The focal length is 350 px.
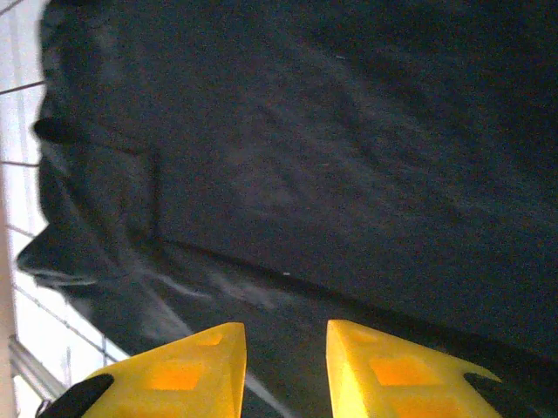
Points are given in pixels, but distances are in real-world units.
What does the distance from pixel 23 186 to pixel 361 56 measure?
51.2 centimetres

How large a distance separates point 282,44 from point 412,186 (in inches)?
4.17

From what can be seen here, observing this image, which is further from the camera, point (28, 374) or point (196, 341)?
point (28, 374)

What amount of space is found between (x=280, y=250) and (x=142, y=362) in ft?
0.469

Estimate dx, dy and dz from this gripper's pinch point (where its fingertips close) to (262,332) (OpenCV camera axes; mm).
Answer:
(-12, 41, 124)

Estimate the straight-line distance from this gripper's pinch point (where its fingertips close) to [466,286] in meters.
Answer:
0.097

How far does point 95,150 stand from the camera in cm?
32.8

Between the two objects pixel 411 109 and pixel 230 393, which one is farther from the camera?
pixel 411 109

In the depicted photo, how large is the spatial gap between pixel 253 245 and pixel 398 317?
0.097m

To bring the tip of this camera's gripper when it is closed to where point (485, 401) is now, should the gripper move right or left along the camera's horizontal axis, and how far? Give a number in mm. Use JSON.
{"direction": "right", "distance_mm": 31}

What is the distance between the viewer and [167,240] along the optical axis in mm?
274

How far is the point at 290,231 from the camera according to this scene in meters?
0.202

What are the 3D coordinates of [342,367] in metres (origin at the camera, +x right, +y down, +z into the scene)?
(0.013, 0.032, 0.072)

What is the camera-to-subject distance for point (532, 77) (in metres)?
0.127

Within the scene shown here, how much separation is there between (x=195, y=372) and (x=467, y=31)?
156mm

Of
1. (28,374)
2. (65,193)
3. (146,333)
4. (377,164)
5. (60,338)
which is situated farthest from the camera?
(28,374)

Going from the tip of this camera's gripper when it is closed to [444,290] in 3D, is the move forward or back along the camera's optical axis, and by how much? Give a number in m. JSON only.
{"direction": "forward", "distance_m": 0.061}

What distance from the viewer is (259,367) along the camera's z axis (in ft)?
0.729

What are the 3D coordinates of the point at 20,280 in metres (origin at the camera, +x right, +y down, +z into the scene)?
(-0.409, 0.108, 0.540)

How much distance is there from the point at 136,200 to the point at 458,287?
9.79 inches

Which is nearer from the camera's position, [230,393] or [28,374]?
[230,393]

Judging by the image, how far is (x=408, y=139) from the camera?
156mm

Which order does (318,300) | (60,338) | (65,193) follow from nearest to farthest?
(318,300) < (65,193) < (60,338)

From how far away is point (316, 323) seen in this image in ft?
0.631

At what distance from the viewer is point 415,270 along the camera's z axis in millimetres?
161

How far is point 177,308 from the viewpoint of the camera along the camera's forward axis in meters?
0.263

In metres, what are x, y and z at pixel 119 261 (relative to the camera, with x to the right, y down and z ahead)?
(-0.143, 0.044, 0.308)
